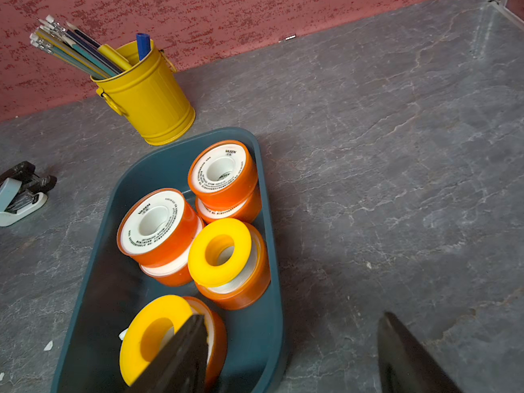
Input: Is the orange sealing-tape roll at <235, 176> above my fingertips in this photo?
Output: yes
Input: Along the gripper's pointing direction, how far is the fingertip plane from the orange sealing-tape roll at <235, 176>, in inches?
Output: 7.1in
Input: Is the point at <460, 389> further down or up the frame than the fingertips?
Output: down
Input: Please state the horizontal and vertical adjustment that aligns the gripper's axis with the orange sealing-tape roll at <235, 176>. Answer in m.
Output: 0.055m to the left / 0.034m down
